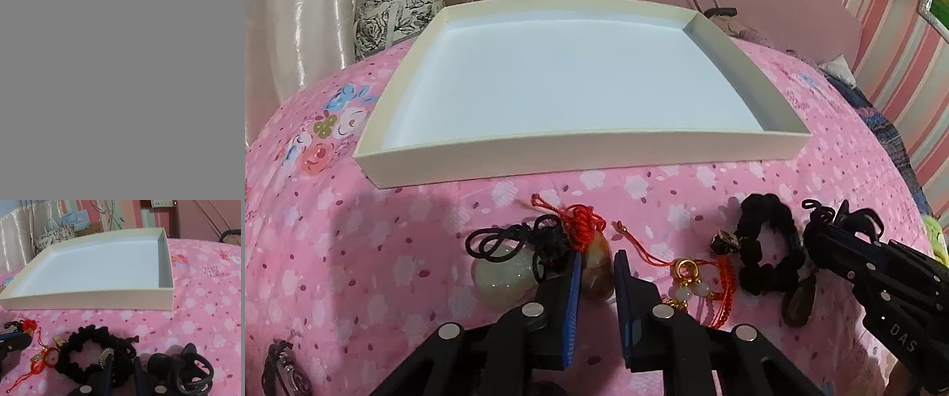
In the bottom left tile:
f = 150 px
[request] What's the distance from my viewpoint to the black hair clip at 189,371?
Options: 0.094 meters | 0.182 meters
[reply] 0.094 meters
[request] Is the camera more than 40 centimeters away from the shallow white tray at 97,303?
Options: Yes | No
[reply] No
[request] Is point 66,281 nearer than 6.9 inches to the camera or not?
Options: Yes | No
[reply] No
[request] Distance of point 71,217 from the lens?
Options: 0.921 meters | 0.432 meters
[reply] 0.921 meters
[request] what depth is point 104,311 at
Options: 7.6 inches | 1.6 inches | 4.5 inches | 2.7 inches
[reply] 7.6 inches
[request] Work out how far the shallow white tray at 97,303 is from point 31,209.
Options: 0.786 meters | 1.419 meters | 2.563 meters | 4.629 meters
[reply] 0.786 meters
